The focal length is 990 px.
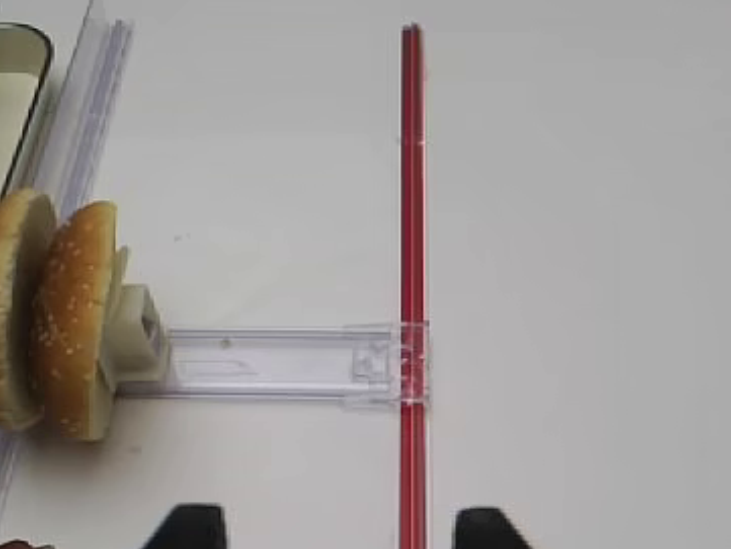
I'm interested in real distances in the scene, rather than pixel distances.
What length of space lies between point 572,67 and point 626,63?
0.094ft

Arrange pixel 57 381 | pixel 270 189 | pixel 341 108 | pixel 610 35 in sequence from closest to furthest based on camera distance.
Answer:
1. pixel 57 381
2. pixel 270 189
3. pixel 341 108
4. pixel 610 35

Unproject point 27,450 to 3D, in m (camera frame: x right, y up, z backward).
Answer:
(-0.134, -0.070, -0.389)

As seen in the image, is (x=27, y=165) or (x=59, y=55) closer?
(x=27, y=165)

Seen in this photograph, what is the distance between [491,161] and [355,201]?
0.071m

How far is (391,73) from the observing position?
533 mm

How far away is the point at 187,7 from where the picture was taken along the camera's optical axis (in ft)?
1.884

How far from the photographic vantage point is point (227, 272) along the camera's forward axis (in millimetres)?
446

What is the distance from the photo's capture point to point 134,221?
46.7 cm

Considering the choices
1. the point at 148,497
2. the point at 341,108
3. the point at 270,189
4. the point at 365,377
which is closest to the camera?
the point at 148,497

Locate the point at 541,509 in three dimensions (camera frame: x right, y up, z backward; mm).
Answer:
(66, -88, -369)

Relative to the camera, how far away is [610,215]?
464mm

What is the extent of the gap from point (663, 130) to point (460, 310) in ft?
0.508

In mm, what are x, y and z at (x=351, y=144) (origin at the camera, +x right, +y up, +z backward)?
(-7, 65, -498)

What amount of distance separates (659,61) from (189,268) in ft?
0.897

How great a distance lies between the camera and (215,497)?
0.373 m

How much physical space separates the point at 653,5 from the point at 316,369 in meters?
0.305

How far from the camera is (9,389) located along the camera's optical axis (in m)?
0.335

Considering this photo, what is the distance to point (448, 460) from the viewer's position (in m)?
0.383

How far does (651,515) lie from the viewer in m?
0.367

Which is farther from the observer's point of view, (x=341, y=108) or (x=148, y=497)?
(x=341, y=108)

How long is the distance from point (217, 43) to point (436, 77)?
0.124 meters

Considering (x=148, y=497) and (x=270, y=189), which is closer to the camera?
(x=148, y=497)
